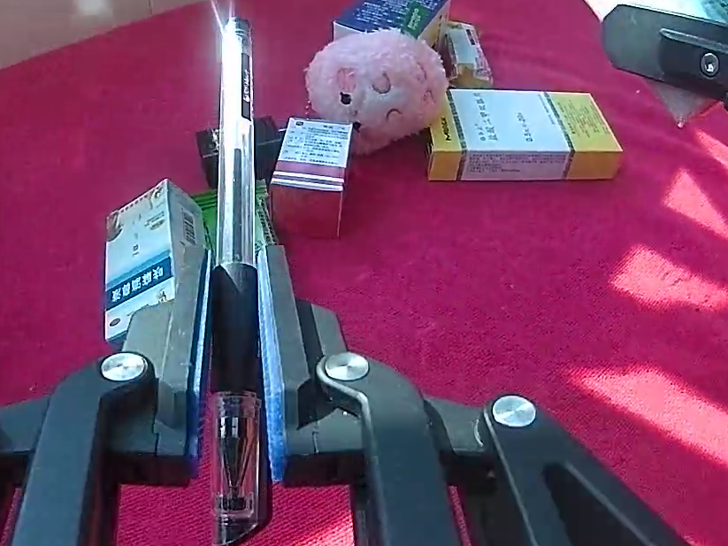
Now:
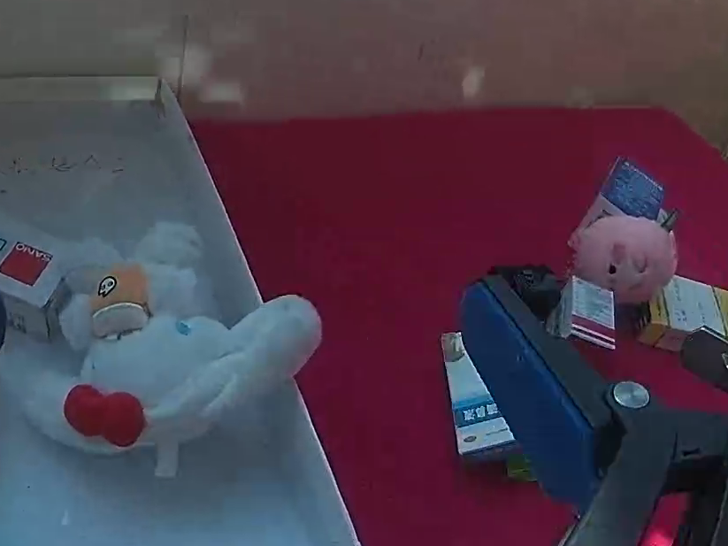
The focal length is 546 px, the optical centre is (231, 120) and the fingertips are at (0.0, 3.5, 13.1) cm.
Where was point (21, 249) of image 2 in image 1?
out of view
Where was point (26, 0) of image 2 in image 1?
out of view
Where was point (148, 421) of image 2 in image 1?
out of view
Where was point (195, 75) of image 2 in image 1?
out of view
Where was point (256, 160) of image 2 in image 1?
out of view
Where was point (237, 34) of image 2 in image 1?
out of view
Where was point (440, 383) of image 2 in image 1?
[102, 264]
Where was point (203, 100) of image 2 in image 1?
out of view
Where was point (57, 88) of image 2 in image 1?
out of view
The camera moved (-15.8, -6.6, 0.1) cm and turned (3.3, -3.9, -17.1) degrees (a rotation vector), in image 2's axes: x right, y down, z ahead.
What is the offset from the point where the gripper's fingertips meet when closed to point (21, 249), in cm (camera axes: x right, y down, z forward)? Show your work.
Same point in image 1: out of view, so can't triangulate
Depth ~ 23.7 cm
Right of the camera ~ -9.8 cm
Down from the camera ~ 6.0 cm
Offset = (right, down, depth) - fingertips = (-9.8, 6.0, 23.7) - (0.0, 3.5, 13.1) = (-9.8, 2.5, 10.6) cm
If I closed now, would that point be between the fingertips? no
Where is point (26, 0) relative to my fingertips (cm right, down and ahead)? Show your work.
Same point in image 1: out of view, so can't triangulate
Depth ~ 31.3 cm
Right of the camera ~ -12.6 cm
Down from the camera ~ -7.3 cm
Offset = (right, down, depth) - fingertips = (-12.6, -7.3, 31.3) - (0.0, 3.5, 13.1) = (-12.6, -10.8, 18.2) cm
If I closed now, would that point be between the fingertips? no
